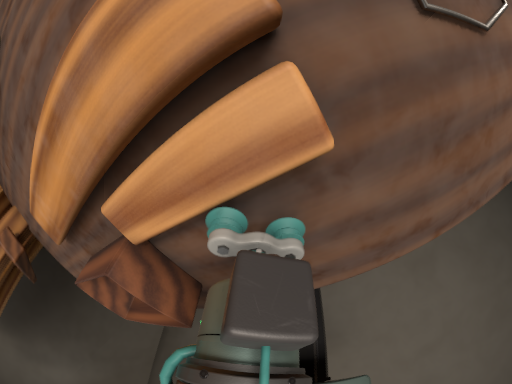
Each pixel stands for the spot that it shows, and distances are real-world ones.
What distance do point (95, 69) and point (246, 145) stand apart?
0.114 meters

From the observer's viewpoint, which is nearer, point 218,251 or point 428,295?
point 218,251

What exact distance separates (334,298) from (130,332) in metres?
2.396

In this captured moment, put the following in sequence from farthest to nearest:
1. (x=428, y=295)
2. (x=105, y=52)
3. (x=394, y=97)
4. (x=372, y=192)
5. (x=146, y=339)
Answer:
(x=146, y=339), (x=428, y=295), (x=372, y=192), (x=394, y=97), (x=105, y=52)

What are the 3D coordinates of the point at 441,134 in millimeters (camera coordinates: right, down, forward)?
(159, -49, 106)

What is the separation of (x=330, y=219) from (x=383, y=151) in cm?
7.6

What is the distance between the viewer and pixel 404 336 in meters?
0.819

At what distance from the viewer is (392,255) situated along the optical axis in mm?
193

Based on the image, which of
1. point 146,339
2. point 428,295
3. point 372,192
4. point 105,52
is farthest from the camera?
point 146,339

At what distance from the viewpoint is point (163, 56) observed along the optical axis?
0.245 feet

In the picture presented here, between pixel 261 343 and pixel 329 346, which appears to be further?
pixel 329 346

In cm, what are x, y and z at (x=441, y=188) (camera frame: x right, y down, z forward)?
(19.1, -0.4, 13.4)

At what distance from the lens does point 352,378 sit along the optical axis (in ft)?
1.015

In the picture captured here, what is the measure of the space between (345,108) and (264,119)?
5.8 cm

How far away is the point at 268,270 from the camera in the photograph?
0.068 m

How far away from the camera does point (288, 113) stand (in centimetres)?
9.7

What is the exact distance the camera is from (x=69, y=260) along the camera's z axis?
0.327m

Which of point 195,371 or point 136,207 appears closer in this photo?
point 195,371

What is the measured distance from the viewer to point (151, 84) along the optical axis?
3.28 inches

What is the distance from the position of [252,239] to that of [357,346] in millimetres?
1618

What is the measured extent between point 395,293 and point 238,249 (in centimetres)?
170.2

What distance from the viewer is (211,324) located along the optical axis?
7.0cm

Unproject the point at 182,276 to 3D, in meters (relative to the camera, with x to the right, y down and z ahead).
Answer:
(-0.097, 0.111, 0.225)
